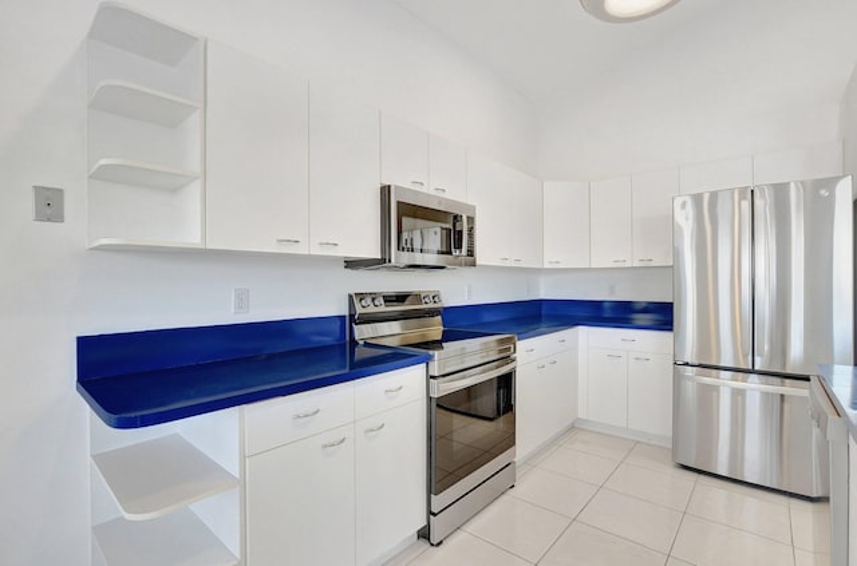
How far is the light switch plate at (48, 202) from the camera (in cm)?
143.5
